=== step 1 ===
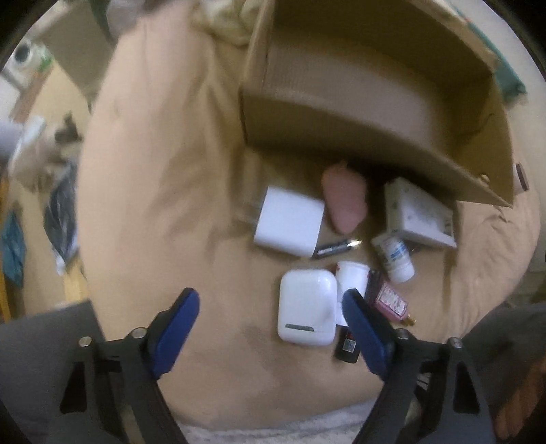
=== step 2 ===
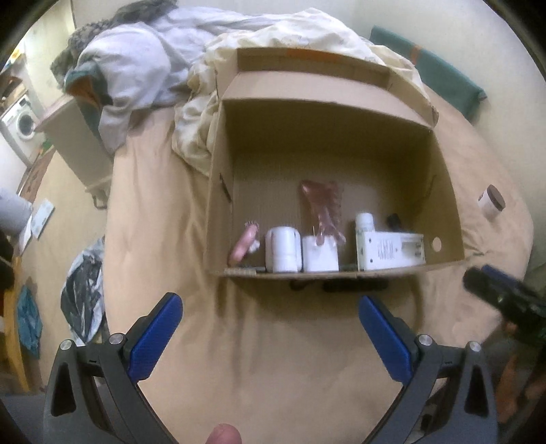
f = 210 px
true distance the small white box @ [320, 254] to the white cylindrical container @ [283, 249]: 4.9 centimeters.
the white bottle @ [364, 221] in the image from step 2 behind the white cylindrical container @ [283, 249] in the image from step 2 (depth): 3.5 centimeters.
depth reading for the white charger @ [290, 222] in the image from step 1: 14.0 centimeters.
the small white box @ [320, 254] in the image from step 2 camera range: 23.6 centimeters.
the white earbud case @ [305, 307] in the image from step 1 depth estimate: 13.6 centimeters.
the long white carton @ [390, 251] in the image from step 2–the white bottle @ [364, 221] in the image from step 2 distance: 5.2 centimeters.
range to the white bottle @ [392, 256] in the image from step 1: 15.5 centimeters.
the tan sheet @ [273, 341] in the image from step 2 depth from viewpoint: 20.8 centimeters.
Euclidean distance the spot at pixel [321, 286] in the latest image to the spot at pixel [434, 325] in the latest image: 18.8 centimeters.
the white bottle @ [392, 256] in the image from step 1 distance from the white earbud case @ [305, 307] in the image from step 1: 8.6 centimeters.
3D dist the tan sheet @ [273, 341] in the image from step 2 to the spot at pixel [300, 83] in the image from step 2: 32.9 centimeters.
